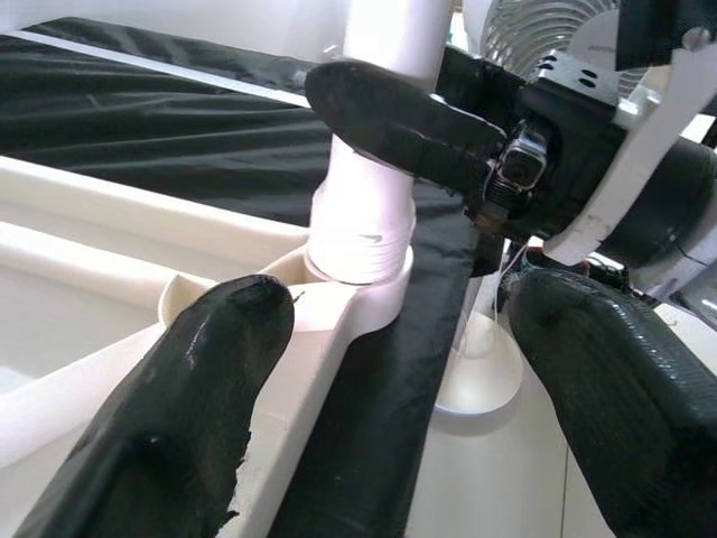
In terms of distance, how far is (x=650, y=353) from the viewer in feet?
0.209

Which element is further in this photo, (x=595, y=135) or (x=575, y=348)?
(x=595, y=135)

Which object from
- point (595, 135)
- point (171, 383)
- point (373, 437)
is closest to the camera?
point (171, 383)

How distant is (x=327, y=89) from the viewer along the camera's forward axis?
0.459 feet

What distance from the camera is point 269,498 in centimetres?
16.3

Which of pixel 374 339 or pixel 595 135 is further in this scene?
pixel 374 339

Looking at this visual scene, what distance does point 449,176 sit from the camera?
141 mm

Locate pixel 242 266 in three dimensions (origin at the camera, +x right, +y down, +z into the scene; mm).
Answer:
(-72, -2, 269)

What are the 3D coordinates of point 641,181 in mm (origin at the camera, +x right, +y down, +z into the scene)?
(78, -25, 129)

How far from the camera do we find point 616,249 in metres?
0.146

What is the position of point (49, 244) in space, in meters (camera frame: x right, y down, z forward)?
(-0.154, -0.012, 0.220)

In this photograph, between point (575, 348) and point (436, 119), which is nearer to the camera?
point (575, 348)

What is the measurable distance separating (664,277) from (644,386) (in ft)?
0.311

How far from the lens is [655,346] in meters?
0.065

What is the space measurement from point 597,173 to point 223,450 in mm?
123

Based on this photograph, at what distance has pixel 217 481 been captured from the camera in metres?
0.066

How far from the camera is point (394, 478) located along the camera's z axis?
188 mm

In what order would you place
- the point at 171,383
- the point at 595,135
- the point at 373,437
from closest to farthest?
the point at 171,383
the point at 595,135
the point at 373,437

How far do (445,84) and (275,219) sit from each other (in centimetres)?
16.1

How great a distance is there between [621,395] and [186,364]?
62 mm

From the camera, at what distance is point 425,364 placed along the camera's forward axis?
0.232 m

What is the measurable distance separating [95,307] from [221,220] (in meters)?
0.082

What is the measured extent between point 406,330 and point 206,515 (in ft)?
0.624
